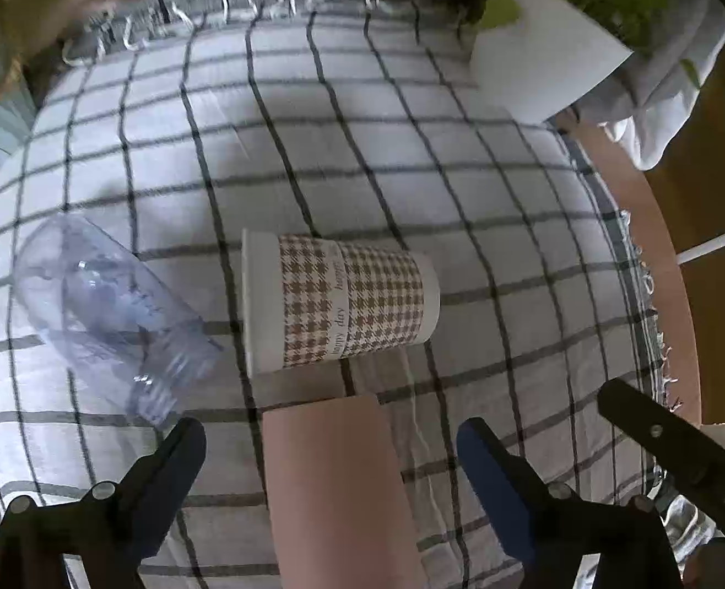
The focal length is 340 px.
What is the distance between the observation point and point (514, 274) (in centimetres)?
24.2

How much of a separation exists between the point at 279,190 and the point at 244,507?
0.21 meters

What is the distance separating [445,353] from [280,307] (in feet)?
0.40

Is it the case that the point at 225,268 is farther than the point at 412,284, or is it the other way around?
the point at 225,268

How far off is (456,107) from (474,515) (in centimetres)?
34.4

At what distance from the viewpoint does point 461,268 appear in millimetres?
233

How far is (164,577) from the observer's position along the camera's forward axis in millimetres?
133

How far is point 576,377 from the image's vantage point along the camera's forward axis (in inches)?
9.20

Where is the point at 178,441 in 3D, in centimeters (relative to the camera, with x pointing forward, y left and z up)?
(8.2, 5.4, -4.3)

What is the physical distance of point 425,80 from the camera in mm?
285

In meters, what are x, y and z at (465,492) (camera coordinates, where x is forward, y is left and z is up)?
(0.192, -0.073, -0.130)

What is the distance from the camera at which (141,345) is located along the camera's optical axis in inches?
4.88

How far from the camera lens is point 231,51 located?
0.25 metres

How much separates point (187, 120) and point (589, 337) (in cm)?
38.1

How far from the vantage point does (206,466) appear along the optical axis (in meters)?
0.16

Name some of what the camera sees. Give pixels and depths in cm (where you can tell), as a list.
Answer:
- white plant pot (539, 55)
- brown houndstooth band (341, 303)
- clear plastic cup (115, 314)
- plain pink cup (341, 507): 12.5 cm
- checked cloth (390, 138): 25.2 cm

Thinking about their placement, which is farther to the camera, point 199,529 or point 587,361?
point 587,361

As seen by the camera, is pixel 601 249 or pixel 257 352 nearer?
pixel 257 352
